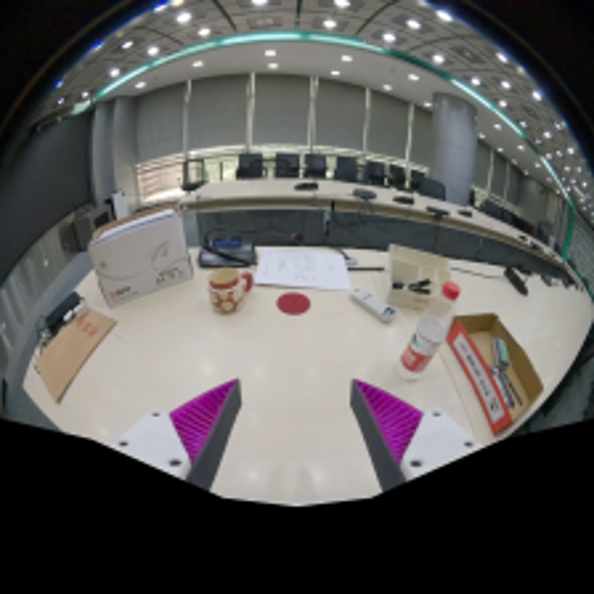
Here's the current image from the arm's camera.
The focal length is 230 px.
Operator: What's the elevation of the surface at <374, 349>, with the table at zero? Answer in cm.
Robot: approximately 0.0 cm
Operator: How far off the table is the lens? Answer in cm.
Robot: approximately 39.3 cm
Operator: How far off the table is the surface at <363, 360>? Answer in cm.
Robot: approximately 0.0 cm
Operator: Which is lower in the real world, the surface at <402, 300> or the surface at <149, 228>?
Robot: the surface at <402, 300>
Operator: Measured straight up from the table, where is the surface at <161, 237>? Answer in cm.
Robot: approximately 17.2 cm
